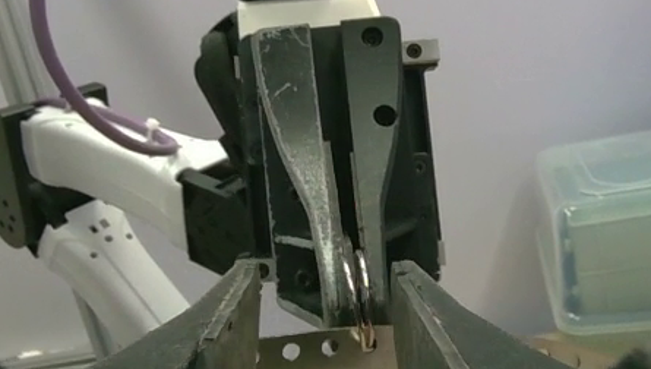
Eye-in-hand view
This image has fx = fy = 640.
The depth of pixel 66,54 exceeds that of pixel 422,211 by 53.6 cm.
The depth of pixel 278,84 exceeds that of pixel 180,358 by 13.8 cm.
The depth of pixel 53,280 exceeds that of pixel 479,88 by 32.2 cm.
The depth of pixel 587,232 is 52.9 cm.
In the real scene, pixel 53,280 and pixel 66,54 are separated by 41.2 cm, point to point.
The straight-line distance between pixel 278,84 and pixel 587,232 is 39.4 cm.
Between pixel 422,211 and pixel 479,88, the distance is 49.6 cm.
